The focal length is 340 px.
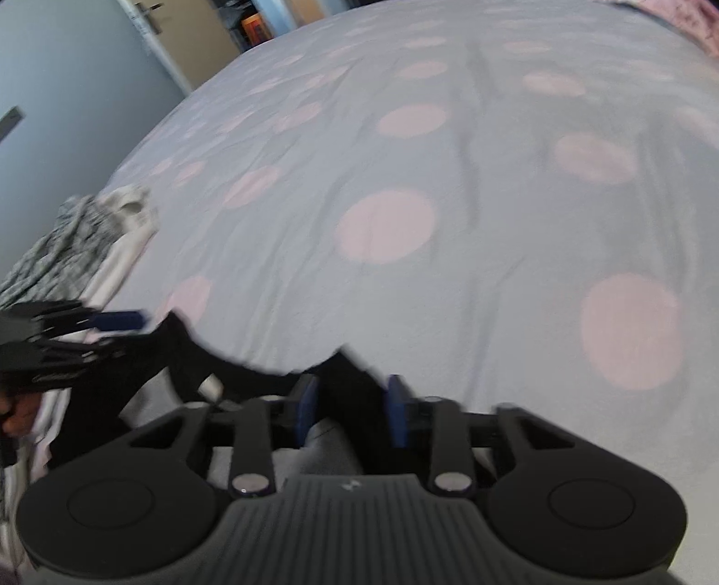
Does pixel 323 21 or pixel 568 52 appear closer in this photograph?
pixel 568 52

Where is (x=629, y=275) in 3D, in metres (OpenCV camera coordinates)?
(0.153, -0.011, 0.151)

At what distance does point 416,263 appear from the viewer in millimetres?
207

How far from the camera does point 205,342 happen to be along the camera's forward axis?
231mm

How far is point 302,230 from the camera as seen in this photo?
0.859 ft

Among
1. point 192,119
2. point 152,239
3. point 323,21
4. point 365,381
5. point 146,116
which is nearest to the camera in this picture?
point 365,381

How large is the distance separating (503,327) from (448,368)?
3.6 cm

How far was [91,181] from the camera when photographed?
1128 mm

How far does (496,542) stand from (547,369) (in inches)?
4.99

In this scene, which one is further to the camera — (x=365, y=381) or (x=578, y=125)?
(x=578, y=125)

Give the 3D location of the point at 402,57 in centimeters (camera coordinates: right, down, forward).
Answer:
(6.5, -35.1, 42.4)

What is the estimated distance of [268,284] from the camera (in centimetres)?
24.0

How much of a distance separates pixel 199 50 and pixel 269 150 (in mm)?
1827

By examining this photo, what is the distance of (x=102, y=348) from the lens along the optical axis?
202mm

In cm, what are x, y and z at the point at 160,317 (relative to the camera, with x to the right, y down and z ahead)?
(-17.6, 2.1, 26.8)

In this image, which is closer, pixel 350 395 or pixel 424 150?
pixel 350 395

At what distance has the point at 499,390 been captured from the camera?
14.9cm

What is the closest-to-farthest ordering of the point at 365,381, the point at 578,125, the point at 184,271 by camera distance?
the point at 365,381
the point at 578,125
the point at 184,271

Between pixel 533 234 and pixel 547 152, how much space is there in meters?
0.090

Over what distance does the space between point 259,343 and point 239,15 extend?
11.832 ft

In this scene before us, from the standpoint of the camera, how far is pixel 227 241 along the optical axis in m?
0.292

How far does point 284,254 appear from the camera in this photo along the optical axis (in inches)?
9.95

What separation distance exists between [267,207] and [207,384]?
0.168 metres
